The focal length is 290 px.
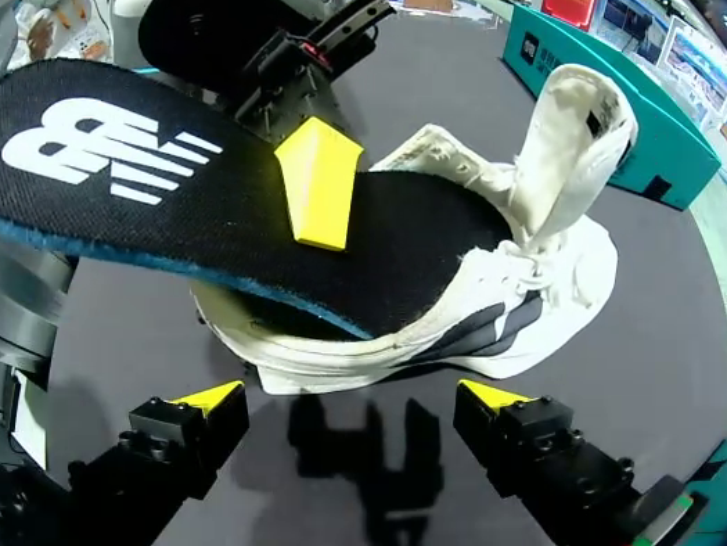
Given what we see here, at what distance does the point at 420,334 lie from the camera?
10.9cm

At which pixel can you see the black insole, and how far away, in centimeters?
(179, 198), 5.7 centimeters

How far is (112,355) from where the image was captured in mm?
184

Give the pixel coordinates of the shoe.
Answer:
(526, 282)

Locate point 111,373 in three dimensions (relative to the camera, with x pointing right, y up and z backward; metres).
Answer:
(-0.222, -0.087, -0.176)

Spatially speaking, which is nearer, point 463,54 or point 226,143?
point 226,143

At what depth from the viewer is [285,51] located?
0.10m

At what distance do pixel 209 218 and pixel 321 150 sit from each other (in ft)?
0.14

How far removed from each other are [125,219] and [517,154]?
0.35 metres

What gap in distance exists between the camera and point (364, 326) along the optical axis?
0.10 meters

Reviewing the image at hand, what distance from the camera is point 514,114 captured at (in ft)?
1.08

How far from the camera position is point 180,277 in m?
0.22

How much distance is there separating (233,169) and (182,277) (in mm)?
191

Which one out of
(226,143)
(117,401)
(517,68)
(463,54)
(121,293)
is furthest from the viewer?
(463,54)

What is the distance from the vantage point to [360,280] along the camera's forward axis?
103mm

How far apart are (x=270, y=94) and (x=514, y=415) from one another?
15.9cm

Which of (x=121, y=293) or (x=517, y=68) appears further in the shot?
(x=517, y=68)

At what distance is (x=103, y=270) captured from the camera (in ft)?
0.73

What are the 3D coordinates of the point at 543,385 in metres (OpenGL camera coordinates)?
(0.133, -0.081, -0.175)
